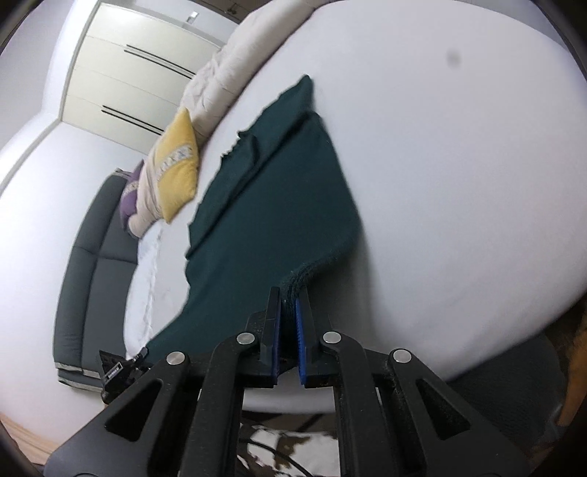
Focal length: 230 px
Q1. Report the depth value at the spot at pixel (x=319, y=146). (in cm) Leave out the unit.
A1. 29.2

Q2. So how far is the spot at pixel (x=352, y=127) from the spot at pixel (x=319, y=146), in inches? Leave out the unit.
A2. 2.3

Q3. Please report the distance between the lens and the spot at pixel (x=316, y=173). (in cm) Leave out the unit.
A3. 28.4

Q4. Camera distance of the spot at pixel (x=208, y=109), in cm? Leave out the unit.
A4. 88.6

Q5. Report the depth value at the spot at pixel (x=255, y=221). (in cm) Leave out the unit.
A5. 36.7

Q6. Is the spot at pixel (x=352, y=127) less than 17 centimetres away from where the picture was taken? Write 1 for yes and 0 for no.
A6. 0

